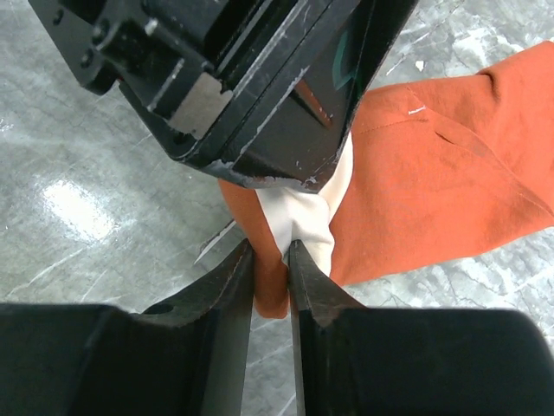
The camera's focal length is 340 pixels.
the depth at the surface at (471,135)? Tell me briefly.
Maybe 17.1 cm.
In terms of distance to the camera, which is greater: the surface at (527,241) or the surface at (321,170)? Answer in a sentence.
The surface at (527,241) is more distant.
distance camera the surface at (273,249)
Tell me briefly.
Looks like 13.0 cm.
